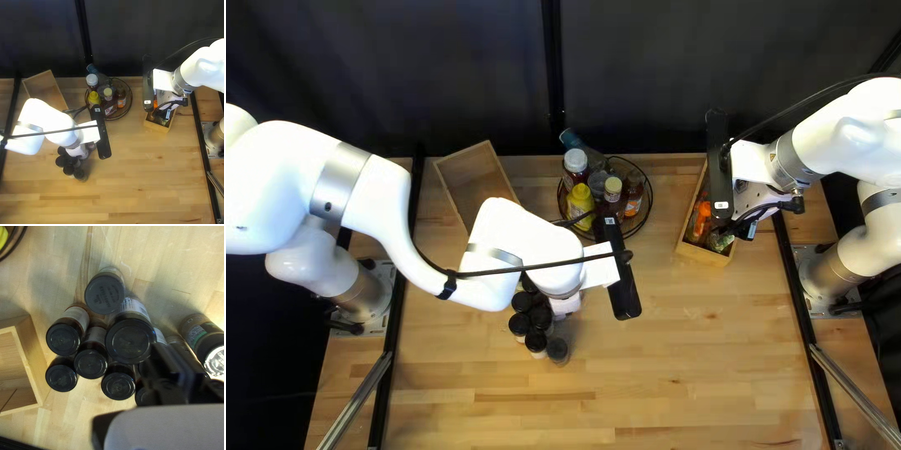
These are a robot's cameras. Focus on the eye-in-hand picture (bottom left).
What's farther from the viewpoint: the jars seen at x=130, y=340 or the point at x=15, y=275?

point at x=15, y=275

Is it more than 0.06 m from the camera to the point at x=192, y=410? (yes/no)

Yes

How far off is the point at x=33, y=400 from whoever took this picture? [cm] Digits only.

36

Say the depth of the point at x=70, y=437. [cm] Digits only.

9

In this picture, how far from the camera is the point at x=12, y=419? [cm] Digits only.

45

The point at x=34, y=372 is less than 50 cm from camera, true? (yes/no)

Yes

